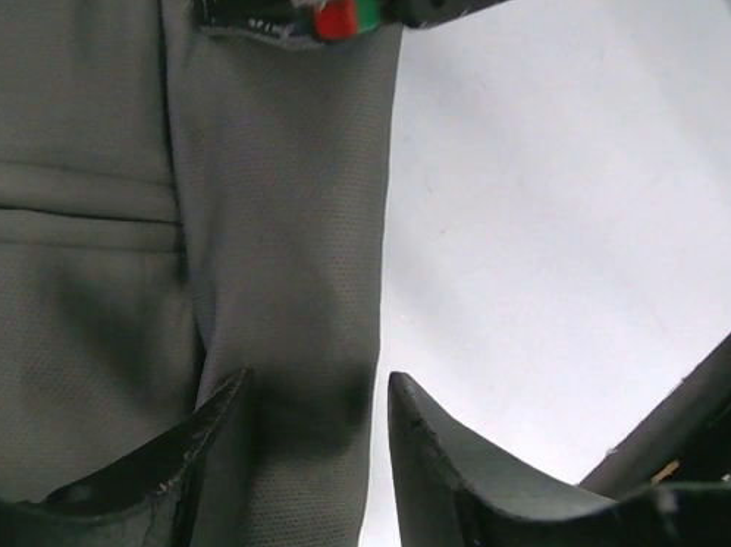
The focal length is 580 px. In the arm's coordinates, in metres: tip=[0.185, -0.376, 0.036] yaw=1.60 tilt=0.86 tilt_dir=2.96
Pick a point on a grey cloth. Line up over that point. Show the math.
Grey cloth: pixel (118, 206)
Spot straight below the gripper: (319, 387)
Offset right in the image ≈ -0.051 m
Offset up in the image ≈ 0.048 m
Image right, in the arm's axes = (cos(yaw), sin(yaw)) = (cos(1.60), sin(1.60)) = (-0.029, 1.000)
Image up, in the arm's axes = (-sin(yaw), cos(yaw)) = (-1.000, -0.029)
Move = offset right × image right + offset up × image up = -0.051 × (-0.029, 1.000) + 0.048 × (-1.000, -0.029) = (-0.047, -0.052) m
Target = tip + move = (0.185, -0.376) + (-0.047, -0.052) = (0.138, -0.428) m
Distance to move = √((-0.047)² + (-0.052)²) = 0.070 m
Already lined up (within 0.02 m)? 0.070 ≥ 0.02, so no
